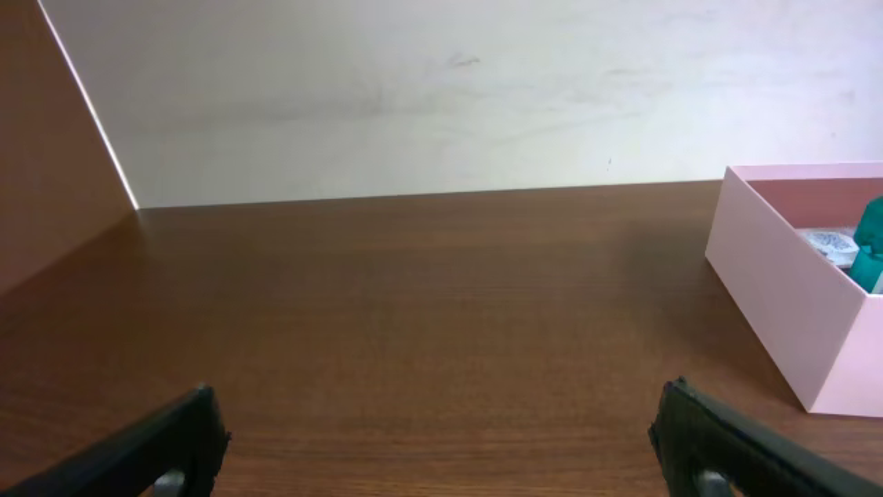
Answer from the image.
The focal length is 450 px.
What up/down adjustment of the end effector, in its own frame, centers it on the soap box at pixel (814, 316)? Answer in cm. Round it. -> down: 8
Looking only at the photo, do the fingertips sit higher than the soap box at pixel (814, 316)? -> no
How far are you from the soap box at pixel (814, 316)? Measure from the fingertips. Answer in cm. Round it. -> 28
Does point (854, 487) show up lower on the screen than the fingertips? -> yes
